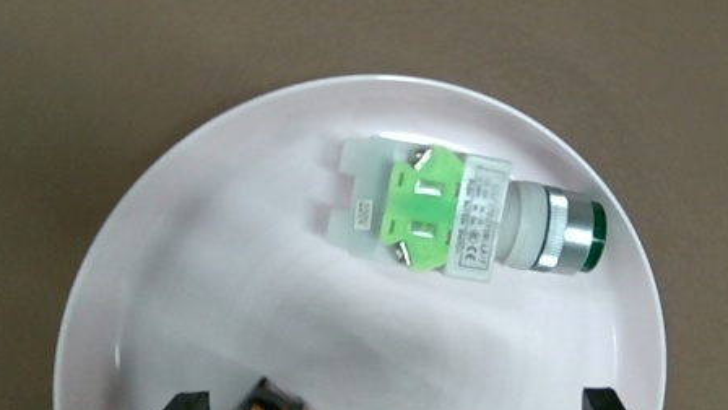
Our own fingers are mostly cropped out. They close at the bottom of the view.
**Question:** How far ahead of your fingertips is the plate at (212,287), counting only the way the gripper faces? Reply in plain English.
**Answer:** Measured along the approach axis, the fingertips are short of the plate at (212,287) by 3.6cm.

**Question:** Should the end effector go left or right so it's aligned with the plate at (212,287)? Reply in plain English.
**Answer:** Measured against the claw, the plate at (212,287) lies left.

